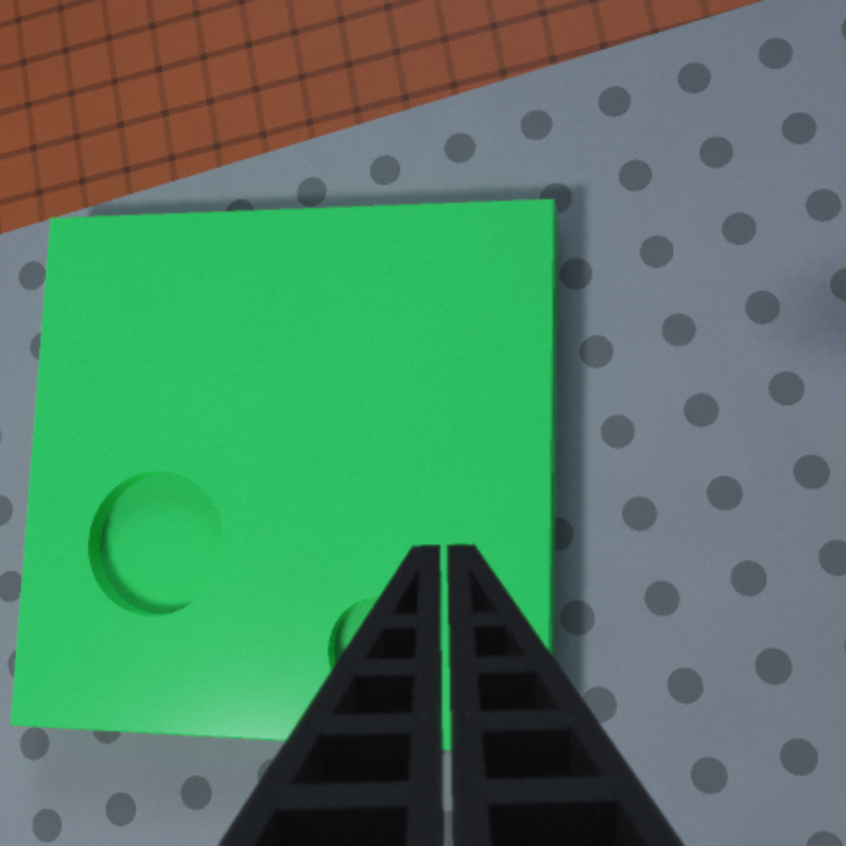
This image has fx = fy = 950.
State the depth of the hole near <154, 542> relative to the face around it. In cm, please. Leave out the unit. 0.6
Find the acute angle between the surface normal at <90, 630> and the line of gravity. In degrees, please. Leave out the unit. 0
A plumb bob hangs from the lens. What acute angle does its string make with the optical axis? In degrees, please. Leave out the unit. 14
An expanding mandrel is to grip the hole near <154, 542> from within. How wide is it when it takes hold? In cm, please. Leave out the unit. 3.9
